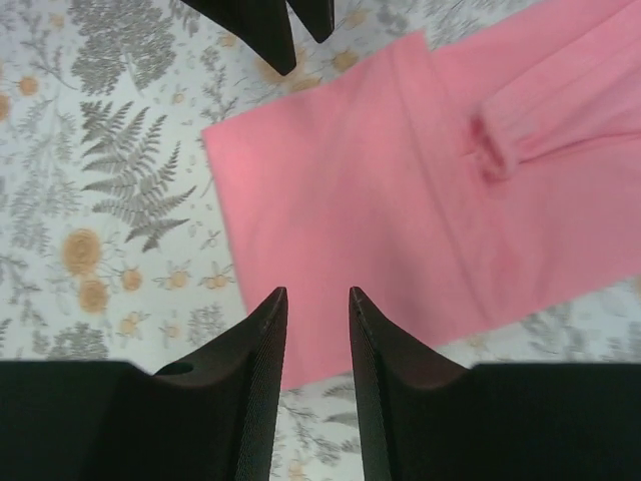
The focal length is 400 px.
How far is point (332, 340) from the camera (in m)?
0.284
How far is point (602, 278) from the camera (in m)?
0.263
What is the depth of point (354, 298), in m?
0.134
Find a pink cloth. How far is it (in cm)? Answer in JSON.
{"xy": [459, 180], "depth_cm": 28.6}
